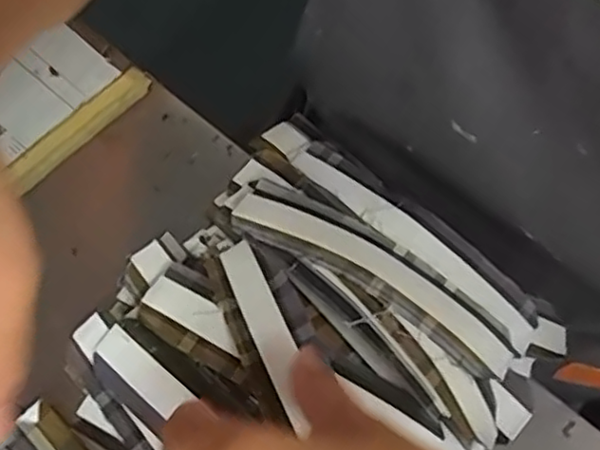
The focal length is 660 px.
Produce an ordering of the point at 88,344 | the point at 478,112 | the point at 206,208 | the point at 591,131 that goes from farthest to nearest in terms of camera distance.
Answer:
the point at 206,208 > the point at 88,344 > the point at 478,112 > the point at 591,131

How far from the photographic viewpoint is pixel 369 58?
28.6 centimetres

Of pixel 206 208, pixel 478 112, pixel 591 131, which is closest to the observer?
pixel 591 131

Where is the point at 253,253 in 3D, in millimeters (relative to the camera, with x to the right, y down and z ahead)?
(-21, 13, 302)

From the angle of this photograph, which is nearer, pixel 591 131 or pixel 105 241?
pixel 591 131

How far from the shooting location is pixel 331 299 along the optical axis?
0.278 m

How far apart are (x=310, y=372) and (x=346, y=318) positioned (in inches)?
1.48

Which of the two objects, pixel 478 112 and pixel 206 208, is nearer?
pixel 478 112

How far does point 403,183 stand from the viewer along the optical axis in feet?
1.136

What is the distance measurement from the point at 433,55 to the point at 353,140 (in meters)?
0.090

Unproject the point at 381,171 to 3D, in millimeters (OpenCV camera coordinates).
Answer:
(43, -28, 350)

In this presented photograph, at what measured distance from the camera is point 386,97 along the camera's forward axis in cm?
29.2

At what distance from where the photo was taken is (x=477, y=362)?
278 millimetres

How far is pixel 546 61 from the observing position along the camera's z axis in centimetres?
22.6

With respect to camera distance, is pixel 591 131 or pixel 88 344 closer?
pixel 591 131

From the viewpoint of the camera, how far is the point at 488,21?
240mm

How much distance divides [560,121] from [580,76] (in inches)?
0.97

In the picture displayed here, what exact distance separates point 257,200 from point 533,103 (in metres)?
0.129

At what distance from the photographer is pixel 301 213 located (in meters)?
0.298

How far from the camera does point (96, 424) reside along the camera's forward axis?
0.941 feet

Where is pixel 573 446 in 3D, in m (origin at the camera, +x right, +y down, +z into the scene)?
(0.119, 0.096, 0.284)

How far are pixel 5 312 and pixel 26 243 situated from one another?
0.022 meters

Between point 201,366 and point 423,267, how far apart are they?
107 millimetres
